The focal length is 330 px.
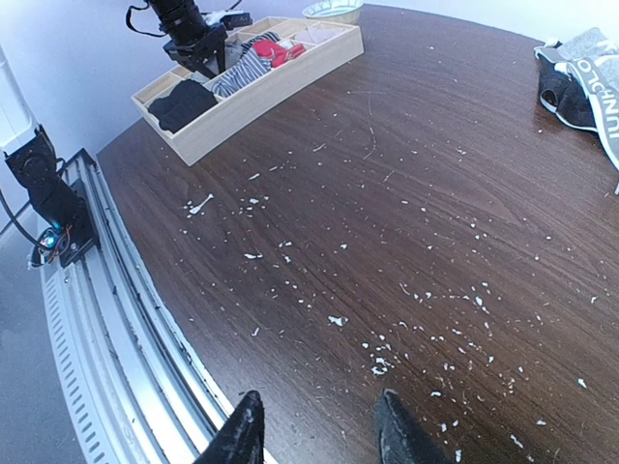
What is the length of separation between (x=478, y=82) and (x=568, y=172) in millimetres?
188

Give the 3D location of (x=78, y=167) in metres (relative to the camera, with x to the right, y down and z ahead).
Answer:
(-0.453, -0.120, 0.513)

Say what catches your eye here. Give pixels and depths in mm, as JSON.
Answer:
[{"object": "divider box", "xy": [242, 97], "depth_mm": 403}]

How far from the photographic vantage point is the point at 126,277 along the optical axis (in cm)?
32.0

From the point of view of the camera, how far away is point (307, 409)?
206mm

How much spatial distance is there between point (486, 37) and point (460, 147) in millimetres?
335

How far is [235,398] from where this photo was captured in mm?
220

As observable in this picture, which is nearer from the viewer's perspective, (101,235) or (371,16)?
(101,235)

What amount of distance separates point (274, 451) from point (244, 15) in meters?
0.570

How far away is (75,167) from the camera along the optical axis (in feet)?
1.707

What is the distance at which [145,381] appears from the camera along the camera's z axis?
24.1 cm

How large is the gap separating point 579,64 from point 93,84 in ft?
2.679

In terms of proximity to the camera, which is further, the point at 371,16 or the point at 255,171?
the point at 371,16

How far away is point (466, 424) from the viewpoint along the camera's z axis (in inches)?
6.81

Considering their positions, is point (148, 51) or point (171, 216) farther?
point (148, 51)

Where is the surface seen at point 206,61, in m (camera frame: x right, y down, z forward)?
(-0.164, -0.256, 0.437)

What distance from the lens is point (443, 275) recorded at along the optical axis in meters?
0.241

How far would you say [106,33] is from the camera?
46.9 centimetres
